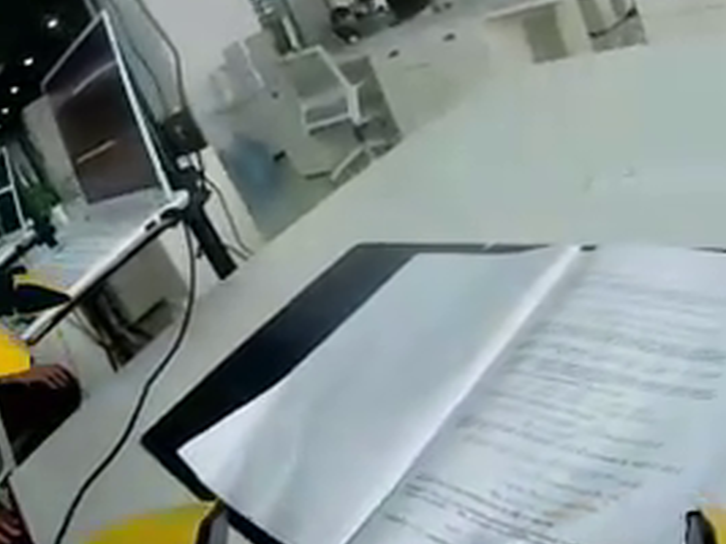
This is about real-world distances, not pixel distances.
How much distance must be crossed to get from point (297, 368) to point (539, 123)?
507mm

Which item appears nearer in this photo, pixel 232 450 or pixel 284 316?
pixel 232 450

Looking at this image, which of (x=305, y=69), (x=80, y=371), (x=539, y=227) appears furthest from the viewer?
(x=305, y=69)

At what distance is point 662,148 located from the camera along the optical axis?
526mm

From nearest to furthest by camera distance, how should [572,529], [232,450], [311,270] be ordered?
1. [572,529]
2. [232,450]
3. [311,270]

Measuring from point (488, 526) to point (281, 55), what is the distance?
12.601 ft

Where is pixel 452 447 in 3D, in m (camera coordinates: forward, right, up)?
(0.304, 0.048, -0.097)

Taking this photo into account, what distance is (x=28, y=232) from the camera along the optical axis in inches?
53.12

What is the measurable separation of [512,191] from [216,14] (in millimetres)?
4492

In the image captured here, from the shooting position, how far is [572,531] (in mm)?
220

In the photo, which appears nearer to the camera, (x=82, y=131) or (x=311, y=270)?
(x=311, y=270)

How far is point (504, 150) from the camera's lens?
2.334 ft

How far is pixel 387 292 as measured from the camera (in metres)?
0.52

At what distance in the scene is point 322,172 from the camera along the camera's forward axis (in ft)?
12.45

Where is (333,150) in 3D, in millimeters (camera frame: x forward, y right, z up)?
(3631, -200, 773)

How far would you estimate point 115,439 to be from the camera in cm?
51.0

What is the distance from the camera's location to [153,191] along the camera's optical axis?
0.67 m

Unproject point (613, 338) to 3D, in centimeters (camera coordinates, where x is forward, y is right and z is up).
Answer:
(31.5, 14.7, -4.0)

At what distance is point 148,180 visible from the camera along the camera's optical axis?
67.0cm

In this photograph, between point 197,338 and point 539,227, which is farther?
point 197,338

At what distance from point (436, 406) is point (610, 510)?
0.453 ft

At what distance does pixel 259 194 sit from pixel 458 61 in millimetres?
1968

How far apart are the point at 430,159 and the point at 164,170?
38.0 centimetres
